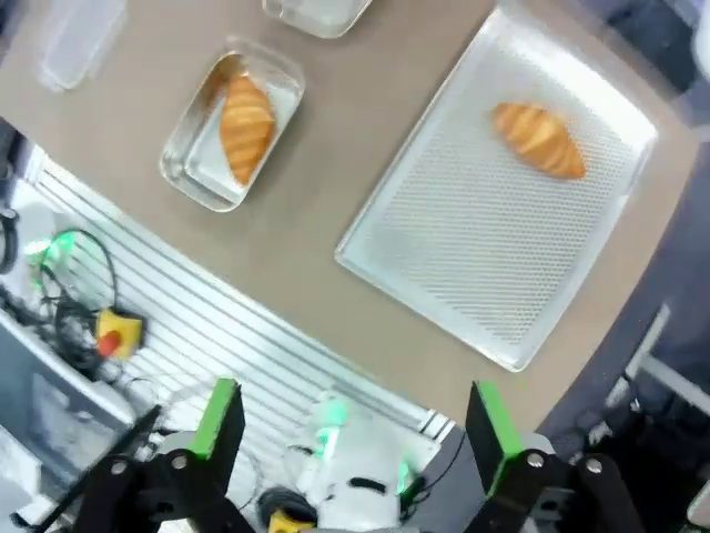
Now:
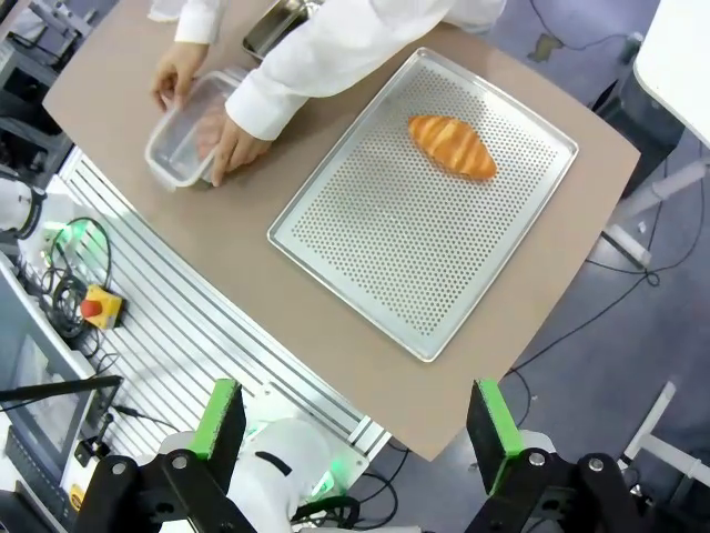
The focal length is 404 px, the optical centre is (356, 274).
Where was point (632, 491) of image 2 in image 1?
[632, 409]
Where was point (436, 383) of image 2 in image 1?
[522, 387]
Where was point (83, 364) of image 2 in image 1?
[110, 395]
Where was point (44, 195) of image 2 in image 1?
[16, 217]
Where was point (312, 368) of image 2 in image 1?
[400, 389]
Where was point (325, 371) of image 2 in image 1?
[415, 391]
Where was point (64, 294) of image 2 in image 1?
[65, 319]
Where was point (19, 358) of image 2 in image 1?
[32, 398]
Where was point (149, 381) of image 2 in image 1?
[190, 399]
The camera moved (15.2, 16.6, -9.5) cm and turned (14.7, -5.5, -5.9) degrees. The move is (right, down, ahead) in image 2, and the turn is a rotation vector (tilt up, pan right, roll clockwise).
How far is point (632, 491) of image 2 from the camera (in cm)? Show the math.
Same point in image 1: (632, 409)
Lens distortion: too large to triangulate
Estimated depth ≈ 120.2 cm
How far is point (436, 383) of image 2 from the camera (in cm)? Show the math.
Same point in image 1: (522, 387)
Lens distortion: too large to triangulate
Estimated depth ≈ 54.8 cm
